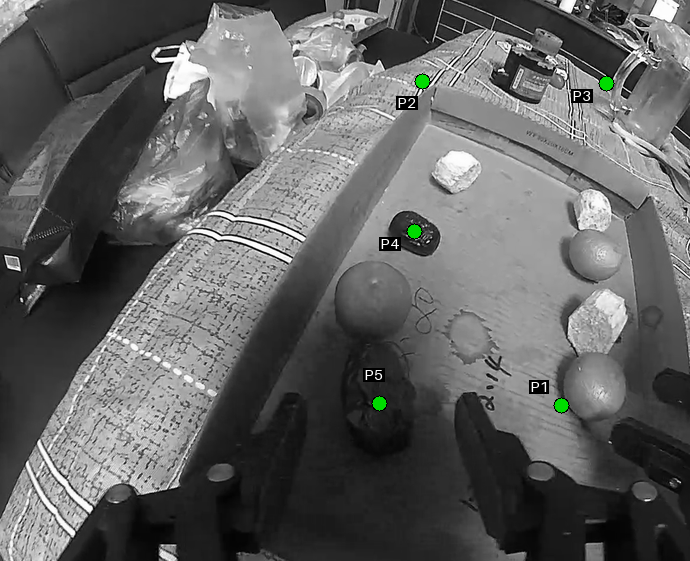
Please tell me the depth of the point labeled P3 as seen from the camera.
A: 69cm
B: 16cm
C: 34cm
A

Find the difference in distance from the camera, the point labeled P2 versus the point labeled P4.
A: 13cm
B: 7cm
A

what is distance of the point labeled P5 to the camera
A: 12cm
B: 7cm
A

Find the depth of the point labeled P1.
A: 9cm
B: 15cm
B

